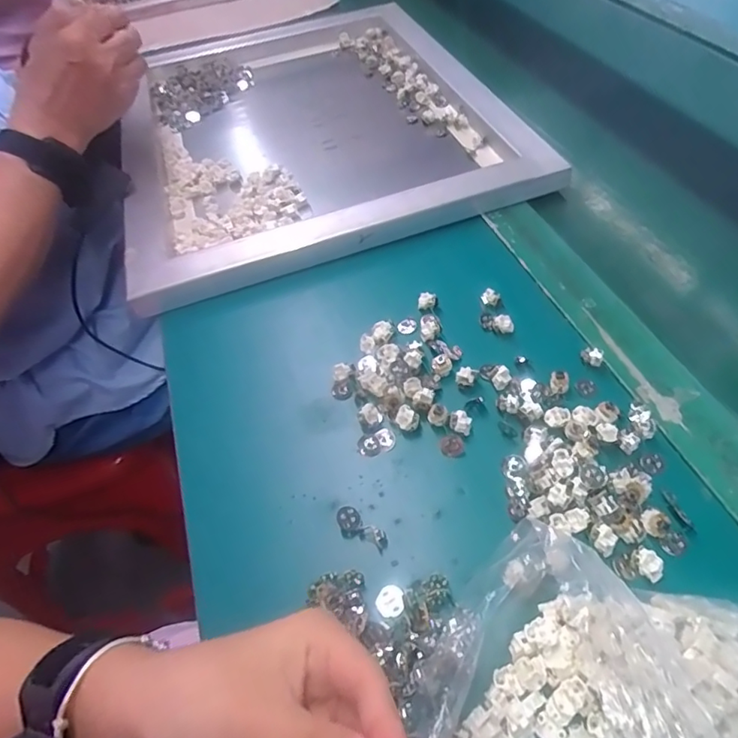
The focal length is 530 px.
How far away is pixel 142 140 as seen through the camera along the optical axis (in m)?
0.655

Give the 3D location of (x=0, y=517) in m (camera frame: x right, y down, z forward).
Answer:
(-0.449, 0.180, 0.718)

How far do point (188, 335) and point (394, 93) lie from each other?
420 millimetres

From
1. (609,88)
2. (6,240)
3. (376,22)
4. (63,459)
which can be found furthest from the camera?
(376,22)

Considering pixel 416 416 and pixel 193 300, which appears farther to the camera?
pixel 193 300

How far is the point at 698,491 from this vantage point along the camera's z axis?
312 mm

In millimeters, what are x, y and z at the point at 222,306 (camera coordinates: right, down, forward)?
(-126, -56, 480)

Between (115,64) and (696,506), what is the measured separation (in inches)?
22.86

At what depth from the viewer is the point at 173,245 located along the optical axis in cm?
51.6

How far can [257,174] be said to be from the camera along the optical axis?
0.574m

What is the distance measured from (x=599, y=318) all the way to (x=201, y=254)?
343 mm

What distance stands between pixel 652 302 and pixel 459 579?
0.270 metres

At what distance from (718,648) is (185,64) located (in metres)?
0.861

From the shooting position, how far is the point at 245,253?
469 mm

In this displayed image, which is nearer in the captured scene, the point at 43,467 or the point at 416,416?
the point at 416,416

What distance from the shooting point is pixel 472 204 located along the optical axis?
488 millimetres

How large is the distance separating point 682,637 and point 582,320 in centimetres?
22.6

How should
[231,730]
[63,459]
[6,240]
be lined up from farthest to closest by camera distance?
[63,459] → [6,240] → [231,730]

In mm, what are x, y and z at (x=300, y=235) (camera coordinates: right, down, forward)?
(-59, -120, 476)

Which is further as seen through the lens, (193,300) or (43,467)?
(43,467)

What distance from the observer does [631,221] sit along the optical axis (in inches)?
18.69

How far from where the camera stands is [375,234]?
0.482 meters

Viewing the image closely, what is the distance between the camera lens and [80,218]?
54.2cm
